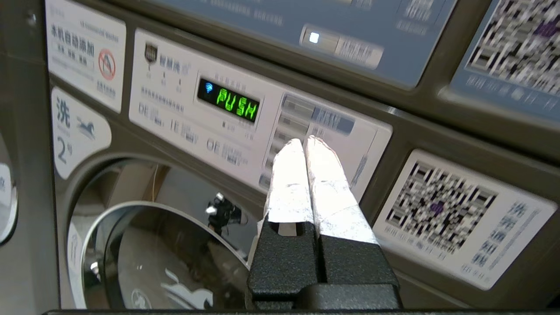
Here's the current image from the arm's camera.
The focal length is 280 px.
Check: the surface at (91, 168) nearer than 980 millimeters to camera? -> yes
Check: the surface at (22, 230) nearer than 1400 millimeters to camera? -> yes
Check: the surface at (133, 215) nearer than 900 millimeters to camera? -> yes
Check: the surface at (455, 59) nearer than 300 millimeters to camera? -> yes
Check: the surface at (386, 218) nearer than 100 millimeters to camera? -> no
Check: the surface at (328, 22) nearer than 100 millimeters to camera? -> no
